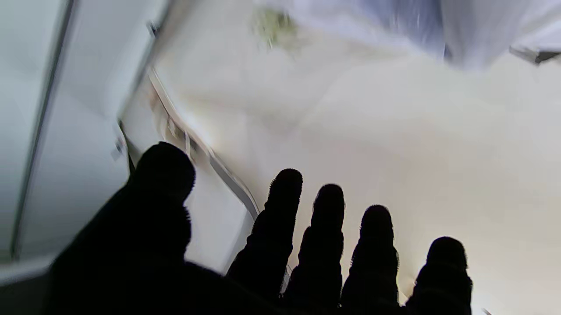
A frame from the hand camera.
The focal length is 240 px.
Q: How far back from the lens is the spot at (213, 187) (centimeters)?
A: 63 cm.
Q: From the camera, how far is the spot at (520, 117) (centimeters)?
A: Roughly 35 cm from the viewpoint.
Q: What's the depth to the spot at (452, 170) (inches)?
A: I'd estimate 15 in.
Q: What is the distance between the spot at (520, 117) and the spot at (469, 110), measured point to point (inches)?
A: Roughly 3 in.
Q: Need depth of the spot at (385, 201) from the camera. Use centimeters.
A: Somewhere near 40 cm.
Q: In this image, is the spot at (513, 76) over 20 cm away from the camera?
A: yes
